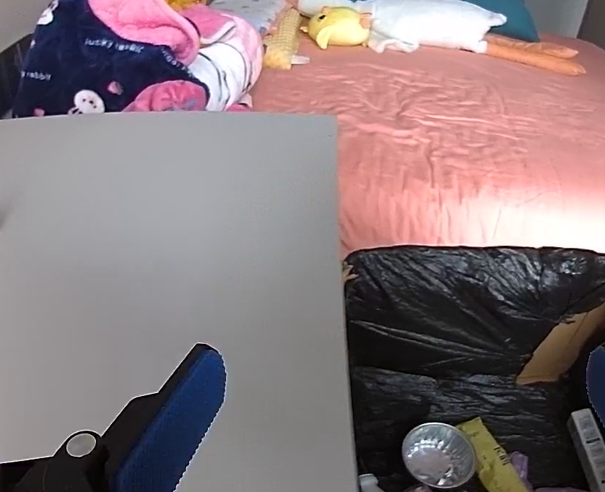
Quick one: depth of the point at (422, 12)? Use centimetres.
136.8 centimetres
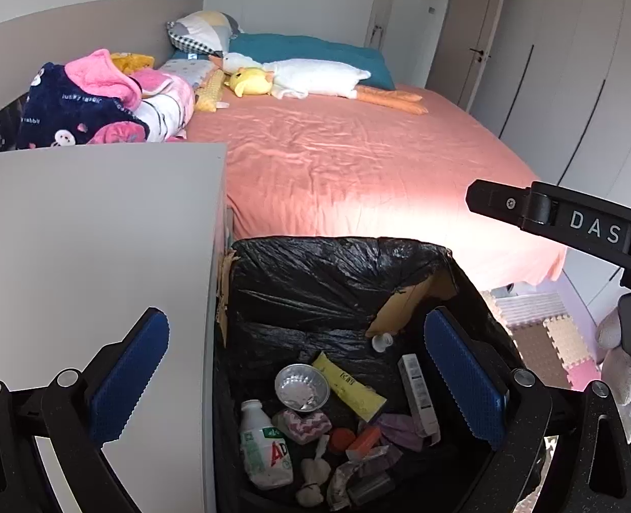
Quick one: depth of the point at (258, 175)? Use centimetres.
83.2 centimetres
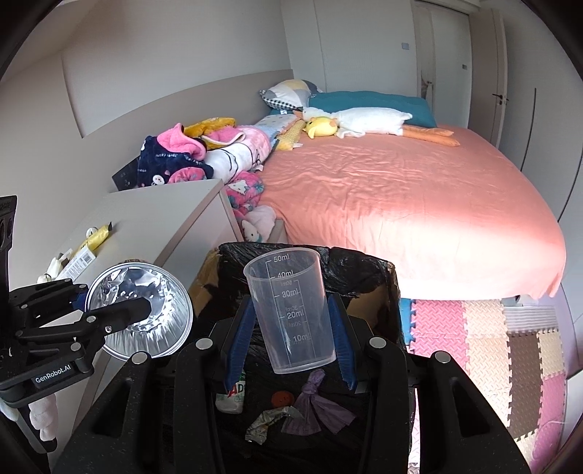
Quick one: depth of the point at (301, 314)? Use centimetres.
9.8 centimetres
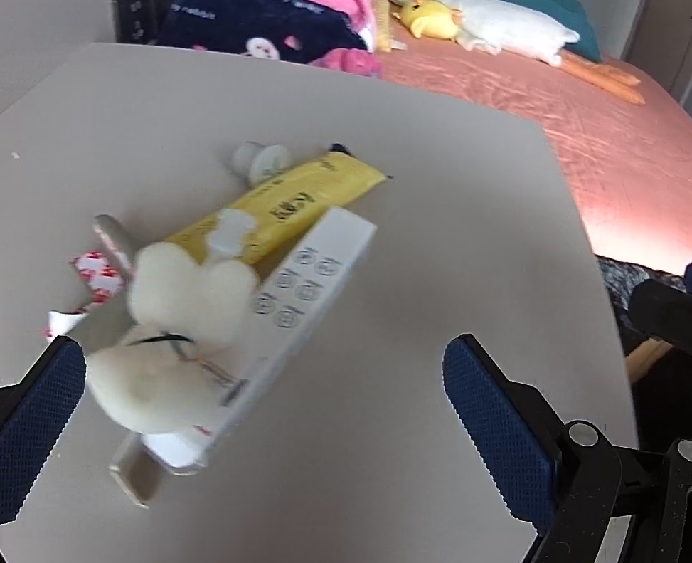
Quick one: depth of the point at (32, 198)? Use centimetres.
22.2 centimetres
